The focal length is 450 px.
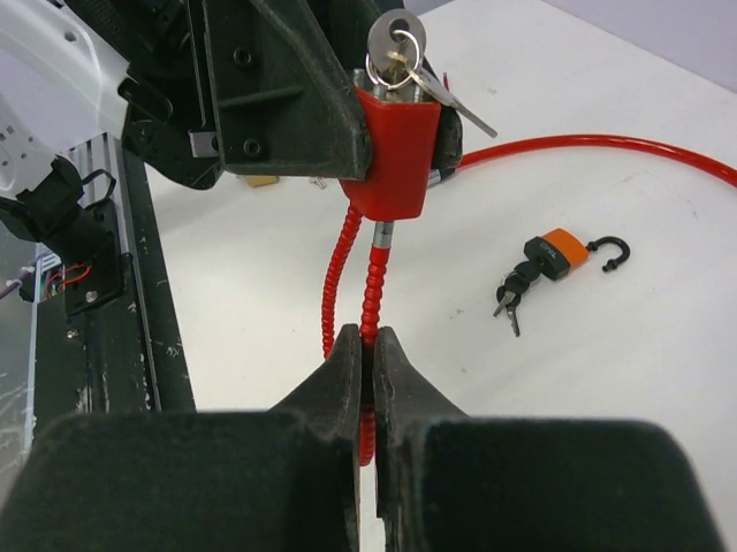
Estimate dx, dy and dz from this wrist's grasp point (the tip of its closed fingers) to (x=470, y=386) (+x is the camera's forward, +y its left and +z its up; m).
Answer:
(0.236, -0.084, -0.072)

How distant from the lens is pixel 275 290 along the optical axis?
49.1 cm

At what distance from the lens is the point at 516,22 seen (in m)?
0.717

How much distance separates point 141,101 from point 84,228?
0.370 meters

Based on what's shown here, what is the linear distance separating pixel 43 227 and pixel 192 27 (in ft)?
1.523

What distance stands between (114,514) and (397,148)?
3.75 inches

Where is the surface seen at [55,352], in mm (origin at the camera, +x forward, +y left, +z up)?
(497, 353, -80)

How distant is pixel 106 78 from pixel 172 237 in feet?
1.155

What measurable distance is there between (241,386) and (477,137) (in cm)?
41.0

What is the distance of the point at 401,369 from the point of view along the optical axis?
0.103 meters

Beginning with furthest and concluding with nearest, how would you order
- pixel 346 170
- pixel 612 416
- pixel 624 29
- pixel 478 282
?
pixel 624 29, pixel 478 282, pixel 612 416, pixel 346 170

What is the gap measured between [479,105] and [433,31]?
9.22 inches

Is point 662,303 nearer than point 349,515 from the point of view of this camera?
No

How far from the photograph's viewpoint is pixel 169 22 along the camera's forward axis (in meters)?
0.209

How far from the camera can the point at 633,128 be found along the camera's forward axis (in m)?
0.528

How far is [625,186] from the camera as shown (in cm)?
47.8

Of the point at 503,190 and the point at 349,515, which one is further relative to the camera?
the point at 503,190

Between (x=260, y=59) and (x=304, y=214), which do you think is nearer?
(x=260, y=59)

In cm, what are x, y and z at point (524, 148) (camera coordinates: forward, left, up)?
(53.8, -18.2, 15.9)

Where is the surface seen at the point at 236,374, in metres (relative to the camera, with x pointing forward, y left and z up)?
(0.440, 0.133, -0.091)

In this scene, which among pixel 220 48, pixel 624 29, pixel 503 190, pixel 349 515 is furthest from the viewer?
pixel 624 29

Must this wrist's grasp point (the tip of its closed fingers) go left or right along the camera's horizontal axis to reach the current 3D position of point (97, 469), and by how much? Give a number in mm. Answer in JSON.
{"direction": "left", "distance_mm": 19}

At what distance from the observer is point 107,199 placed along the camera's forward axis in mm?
632

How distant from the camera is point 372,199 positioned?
4.53 inches

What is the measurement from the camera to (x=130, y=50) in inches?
9.02

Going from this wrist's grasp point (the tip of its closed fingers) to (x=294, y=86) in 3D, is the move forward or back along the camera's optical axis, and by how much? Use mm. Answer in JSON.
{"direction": "back", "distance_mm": 21}

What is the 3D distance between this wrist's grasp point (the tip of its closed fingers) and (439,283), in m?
0.312
